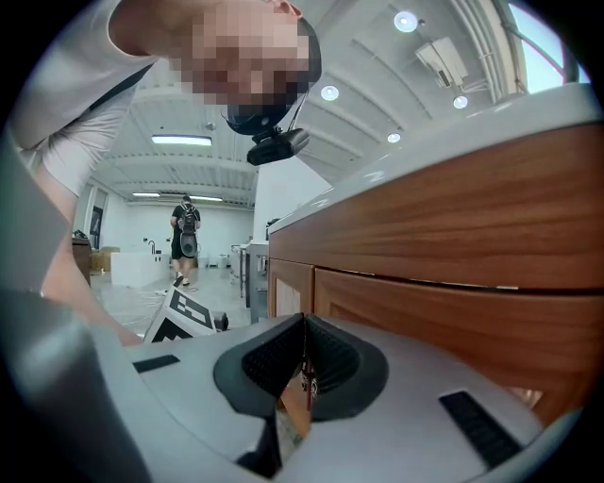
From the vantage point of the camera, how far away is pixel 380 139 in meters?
5.917

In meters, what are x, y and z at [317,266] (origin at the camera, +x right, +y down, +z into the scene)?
(0.018, 0.035, 0.205)

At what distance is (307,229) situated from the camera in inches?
9.17

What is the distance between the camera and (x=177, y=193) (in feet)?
13.939

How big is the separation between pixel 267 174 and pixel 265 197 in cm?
57.7

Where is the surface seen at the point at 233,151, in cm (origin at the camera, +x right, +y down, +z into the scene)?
(-165.5, -212.4, 278.8)

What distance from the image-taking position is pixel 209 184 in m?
4.208

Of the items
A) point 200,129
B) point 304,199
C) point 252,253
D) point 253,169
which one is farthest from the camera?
point 304,199

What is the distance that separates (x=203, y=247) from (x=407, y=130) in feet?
33.828

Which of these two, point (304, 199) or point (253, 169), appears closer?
point (253, 169)

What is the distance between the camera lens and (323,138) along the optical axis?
6.110 m

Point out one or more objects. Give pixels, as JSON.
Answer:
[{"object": "person", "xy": [176, 241]}]

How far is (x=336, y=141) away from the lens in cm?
632.0

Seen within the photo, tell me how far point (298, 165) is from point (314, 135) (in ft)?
10.312

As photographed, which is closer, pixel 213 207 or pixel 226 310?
pixel 226 310

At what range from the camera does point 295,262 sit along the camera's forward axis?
269 millimetres

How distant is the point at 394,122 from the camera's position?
4.655m

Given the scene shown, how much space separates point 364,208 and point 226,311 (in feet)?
6.340
